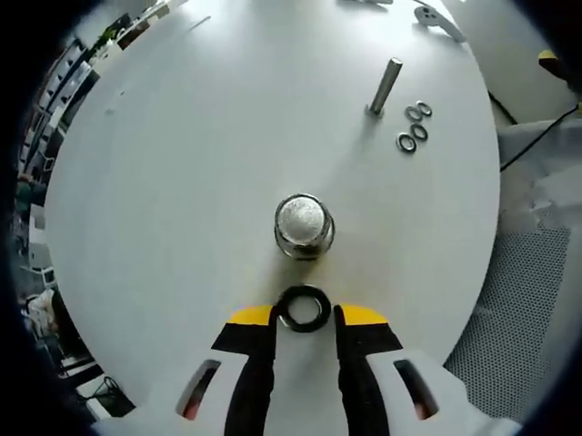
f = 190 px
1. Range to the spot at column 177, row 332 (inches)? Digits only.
5.0
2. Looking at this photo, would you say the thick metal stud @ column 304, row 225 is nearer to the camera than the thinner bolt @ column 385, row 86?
Yep
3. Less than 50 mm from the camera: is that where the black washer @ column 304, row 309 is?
Nope
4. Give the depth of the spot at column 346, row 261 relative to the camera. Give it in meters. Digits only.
0.131
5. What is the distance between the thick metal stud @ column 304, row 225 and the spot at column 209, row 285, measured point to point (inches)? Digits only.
4.3
